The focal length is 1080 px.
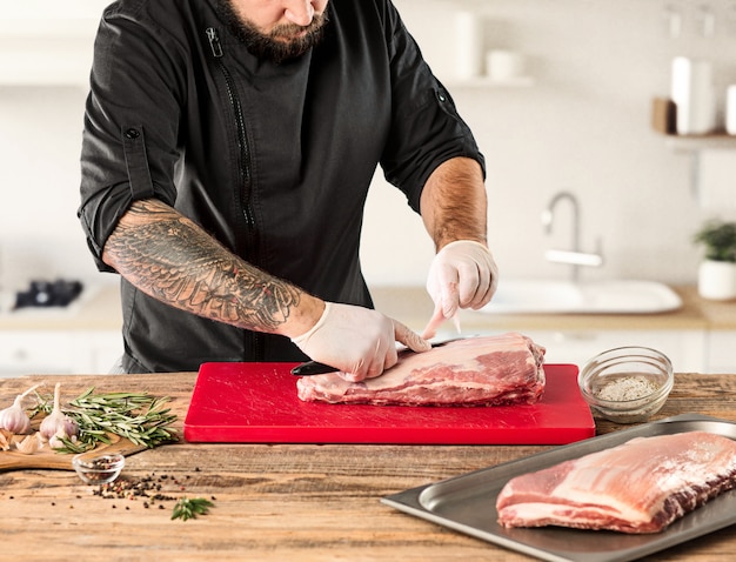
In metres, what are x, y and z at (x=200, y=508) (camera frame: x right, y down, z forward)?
(-0.25, 0.33, 1.59)

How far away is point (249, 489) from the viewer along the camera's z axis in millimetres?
1674

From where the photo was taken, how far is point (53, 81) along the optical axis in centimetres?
424

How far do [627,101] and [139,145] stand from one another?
2861 millimetres

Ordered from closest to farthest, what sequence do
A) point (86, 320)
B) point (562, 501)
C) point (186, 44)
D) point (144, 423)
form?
point (562, 501) → point (144, 423) → point (186, 44) → point (86, 320)

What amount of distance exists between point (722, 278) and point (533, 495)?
2.97 metres

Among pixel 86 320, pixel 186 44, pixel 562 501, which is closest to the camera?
pixel 562 501

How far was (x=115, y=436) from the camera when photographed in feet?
6.18

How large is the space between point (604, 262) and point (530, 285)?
35cm

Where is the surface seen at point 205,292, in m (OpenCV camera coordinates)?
(-0.32, 0.02, 2.10)

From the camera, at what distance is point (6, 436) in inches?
74.2

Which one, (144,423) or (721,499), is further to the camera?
(144,423)

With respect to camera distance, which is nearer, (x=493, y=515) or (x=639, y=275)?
(x=493, y=515)

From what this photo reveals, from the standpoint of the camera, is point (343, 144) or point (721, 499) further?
point (343, 144)

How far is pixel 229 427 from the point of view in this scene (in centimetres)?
189

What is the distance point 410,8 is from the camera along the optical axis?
4.45 m

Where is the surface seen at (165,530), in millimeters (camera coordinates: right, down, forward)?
(-288, 355, 1536)

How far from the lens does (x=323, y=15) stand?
2.42 metres

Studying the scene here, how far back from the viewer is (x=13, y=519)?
158 cm

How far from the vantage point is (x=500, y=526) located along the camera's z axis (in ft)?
5.04

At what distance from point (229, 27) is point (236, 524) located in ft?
3.97

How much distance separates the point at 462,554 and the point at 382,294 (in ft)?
10.1

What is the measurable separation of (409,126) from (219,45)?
0.56 meters
